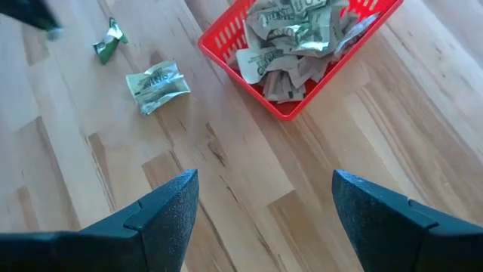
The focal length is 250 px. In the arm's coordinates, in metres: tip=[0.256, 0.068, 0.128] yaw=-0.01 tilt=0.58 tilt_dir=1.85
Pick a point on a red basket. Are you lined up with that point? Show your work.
Red basket: pixel (222, 40)
Where the gripper would land: (283, 182)
Error right in the picture ≈ -0.055 m
Error up in the picture ≈ 0.138 m
Picture right, in the arm's axes = (cos(yaw), sin(yaw)) = (cos(-0.01), sin(-0.01)) = (1.000, -0.010)
Picture up, in the arm's axes = (-sin(yaw), cos(yaw)) = (0.010, 1.000)
Move = error right × picture right + error up × picture up = -0.055 × (1.000, -0.010) + 0.138 × (0.010, 1.000) = (-0.054, 0.139) m
Goal = tip + move = (0.256, 0.068) + (-0.054, 0.139) = (0.202, 0.207) m
Distance to move = √((-0.054)² + 0.139²) = 0.149 m
Lined up (within 0.02 m)? 0.149 ≥ 0.02, so no
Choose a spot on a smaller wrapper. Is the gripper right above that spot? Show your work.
Smaller wrapper: pixel (104, 47)
Where the gripper would land: (283, 182)
Error right in the picture ≈ -0.210 m
Error up in the picture ≈ 0.159 m
Picture right, in the arm's axes = (cos(yaw), sin(yaw)) = (cos(-0.01), sin(-0.01)) = (1.000, -0.010)
Picture up, in the arm's axes = (-sin(yaw), cos(yaw)) = (0.010, 1.000)
Move = error right × picture right + error up × picture up = -0.210 × (1.000, -0.010) + 0.159 × (0.010, 1.000) = (-0.208, 0.161) m
Goal = tip + move = (0.256, 0.068) + (-0.208, 0.161) = (0.048, 0.229) m
Distance to move = √((-0.208)² + 0.161²) = 0.263 m
Lined up (within 0.02 m)? 0.263 ≥ 0.02, so no
